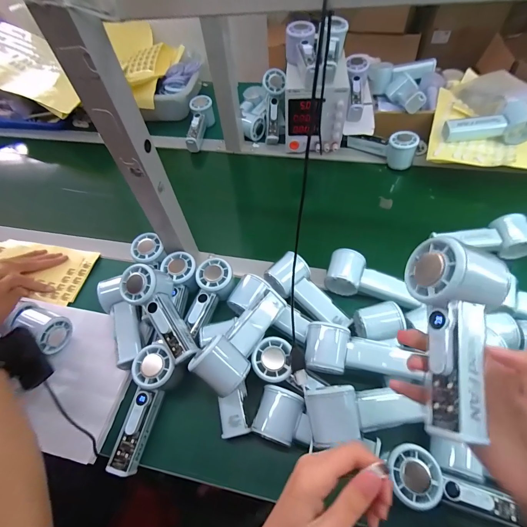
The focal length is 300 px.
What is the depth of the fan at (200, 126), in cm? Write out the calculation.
Edges: (204, 94), (197, 152)
True size ~ 14.7 cm
Size in pixels = sqrt((204 - 197)**2 + (152 - 94)**2) = 58 px
Distance = focal length * true size / size in pixels = 300 * 14.7 / 58 = 76.0 cm
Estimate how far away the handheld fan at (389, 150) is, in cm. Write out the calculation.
Edges: (347, 147), (420, 139)
True size ~ 16.0 cm
Size in pixels = sqrt((420 - 347)**2 + (147 - 139)**2) = 73 px
Distance = focal length * true size / size in pixels = 300 * 16.0 / 73 = 65.8 cm
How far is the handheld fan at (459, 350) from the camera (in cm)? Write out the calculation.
Edges: (461, 242), (435, 436)
True size ~ 15.1 cm
Size in pixels = sqrt((461 - 435)**2 + (436 - 242)**2) = 196 px
Distance = focal length * true size / size in pixels = 300 * 15.1 / 196 = 23.1 cm
